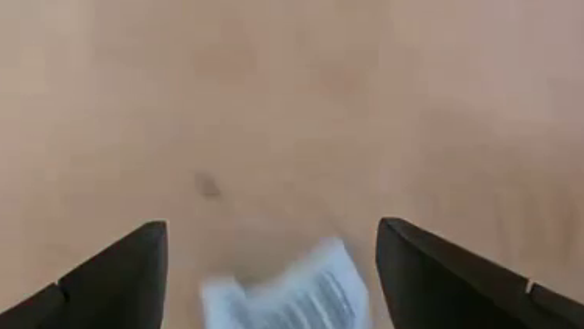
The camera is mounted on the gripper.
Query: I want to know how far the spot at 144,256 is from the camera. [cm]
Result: 8.3 cm
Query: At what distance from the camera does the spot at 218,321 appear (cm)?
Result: 16.8 cm
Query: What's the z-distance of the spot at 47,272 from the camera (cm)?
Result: 15.8 cm
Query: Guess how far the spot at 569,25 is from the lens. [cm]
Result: 16.4 cm
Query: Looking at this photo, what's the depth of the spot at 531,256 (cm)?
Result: 18.0 cm
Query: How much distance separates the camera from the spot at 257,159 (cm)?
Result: 15.9 cm
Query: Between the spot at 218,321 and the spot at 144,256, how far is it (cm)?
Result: 9.3 cm
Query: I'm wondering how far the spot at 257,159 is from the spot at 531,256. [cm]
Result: 9.7 cm
